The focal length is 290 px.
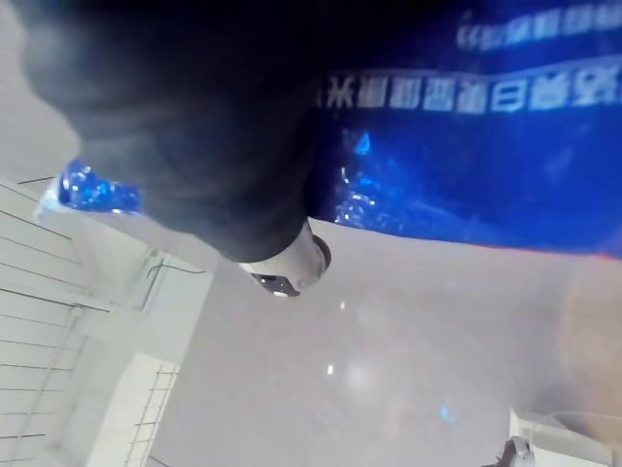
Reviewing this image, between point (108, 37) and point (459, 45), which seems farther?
point (459, 45)

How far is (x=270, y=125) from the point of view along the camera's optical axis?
0.07m

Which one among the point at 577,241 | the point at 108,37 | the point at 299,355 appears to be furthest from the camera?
the point at 299,355

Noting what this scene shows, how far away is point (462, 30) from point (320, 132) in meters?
0.05

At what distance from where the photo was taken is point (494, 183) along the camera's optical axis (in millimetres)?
88

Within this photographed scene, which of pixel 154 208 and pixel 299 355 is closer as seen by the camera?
pixel 154 208

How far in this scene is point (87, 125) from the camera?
0.206ft

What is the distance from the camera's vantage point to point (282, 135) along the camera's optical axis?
0.240 ft

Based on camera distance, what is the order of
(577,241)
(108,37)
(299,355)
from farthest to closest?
(299,355) → (577,241) → (108,37)

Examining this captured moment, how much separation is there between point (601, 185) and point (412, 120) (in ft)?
0.17

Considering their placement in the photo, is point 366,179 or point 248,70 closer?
point 248,70

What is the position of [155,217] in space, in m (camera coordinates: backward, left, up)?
(-0.087, 0.044, 0.008)

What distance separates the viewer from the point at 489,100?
83mm

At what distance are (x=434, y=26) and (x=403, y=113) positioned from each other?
2.3cm

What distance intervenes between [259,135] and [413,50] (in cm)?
5.3

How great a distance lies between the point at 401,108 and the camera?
93 mm

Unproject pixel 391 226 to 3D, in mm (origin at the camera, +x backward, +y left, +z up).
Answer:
(-92, -28, 5)

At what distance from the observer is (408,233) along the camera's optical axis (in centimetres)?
9.0

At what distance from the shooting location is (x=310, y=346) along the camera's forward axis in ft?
2.97

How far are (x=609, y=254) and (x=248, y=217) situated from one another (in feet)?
0.30

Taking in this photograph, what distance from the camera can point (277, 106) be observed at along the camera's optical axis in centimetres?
6.7

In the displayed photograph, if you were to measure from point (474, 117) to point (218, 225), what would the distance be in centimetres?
8.2

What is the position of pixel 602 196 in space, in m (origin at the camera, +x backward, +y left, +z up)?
(-0.069, -0.071, 0.011)
